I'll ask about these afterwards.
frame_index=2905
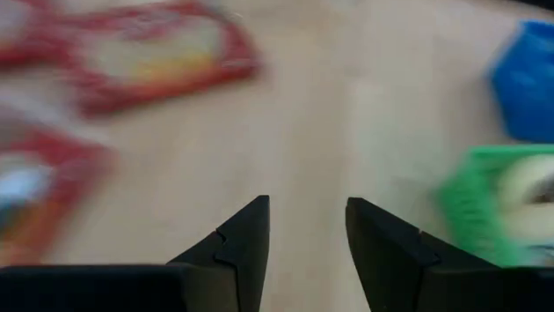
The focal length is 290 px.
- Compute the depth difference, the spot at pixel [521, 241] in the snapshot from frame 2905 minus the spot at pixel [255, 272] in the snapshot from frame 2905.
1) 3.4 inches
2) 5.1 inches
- 1)
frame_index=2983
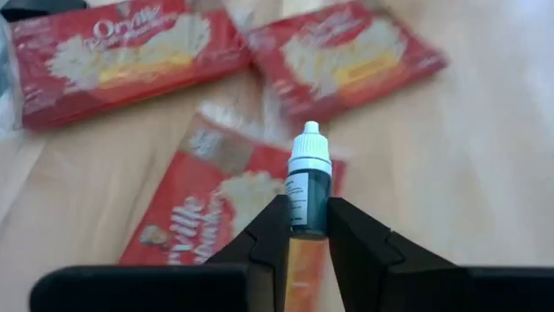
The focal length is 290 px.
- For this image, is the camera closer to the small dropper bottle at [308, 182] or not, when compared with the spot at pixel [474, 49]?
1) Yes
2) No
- 1)
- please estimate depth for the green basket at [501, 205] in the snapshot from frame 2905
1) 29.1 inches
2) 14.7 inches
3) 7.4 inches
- 3)
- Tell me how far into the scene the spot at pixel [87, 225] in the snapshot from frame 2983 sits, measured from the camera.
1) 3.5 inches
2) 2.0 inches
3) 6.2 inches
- 3)
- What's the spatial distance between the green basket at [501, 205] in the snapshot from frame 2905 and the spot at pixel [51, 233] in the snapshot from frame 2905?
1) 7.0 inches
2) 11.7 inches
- 2)
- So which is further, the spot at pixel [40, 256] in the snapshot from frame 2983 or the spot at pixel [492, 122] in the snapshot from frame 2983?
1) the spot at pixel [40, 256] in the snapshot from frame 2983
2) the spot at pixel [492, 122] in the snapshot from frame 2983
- 2)
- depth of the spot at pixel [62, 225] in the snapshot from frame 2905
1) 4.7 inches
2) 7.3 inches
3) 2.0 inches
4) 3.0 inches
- 2)
